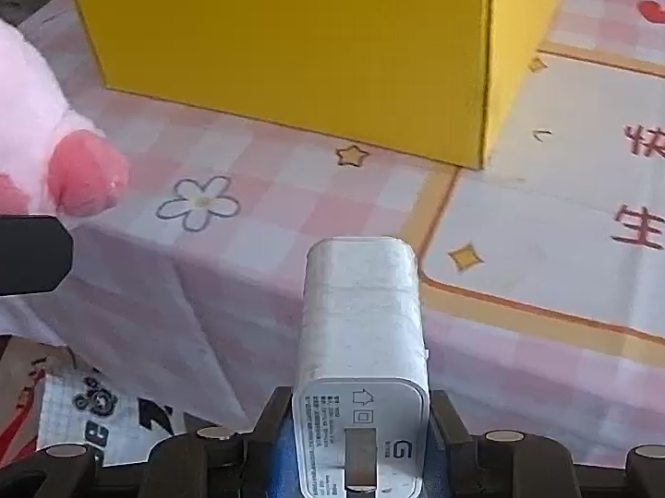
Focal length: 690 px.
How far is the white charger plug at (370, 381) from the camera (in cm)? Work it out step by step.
Physical size: about 2.2 cm
Edges: (296, 381), (427, 381)
Apparent size = 427 - 296 = 131 px
Depth = focal length * physical size / apparent size = 690 * 2.2 / 131 = 11.6 cm
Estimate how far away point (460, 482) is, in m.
0.092
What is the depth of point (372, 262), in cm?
14.3
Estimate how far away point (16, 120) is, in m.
0.146
